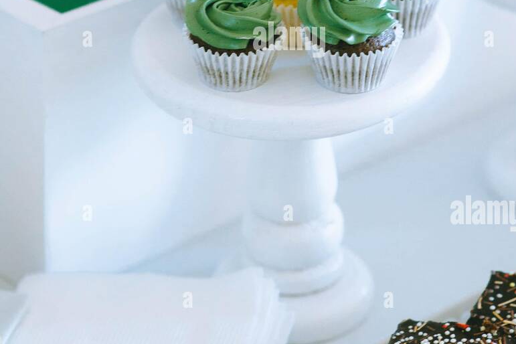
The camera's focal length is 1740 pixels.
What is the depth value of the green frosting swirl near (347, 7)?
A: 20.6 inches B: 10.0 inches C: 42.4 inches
C: 42.4 inches
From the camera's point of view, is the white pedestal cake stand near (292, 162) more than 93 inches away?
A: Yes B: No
B: No
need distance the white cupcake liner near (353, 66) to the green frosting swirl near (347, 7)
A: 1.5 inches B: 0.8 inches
A: 1.5 inches
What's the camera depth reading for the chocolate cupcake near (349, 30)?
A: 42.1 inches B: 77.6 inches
A: 42.1 inches
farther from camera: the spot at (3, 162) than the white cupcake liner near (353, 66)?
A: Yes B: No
A: Yes
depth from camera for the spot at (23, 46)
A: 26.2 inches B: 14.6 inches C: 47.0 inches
C: 47.0 inches
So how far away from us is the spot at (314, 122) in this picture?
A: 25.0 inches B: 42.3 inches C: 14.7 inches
B: 42.3 inches
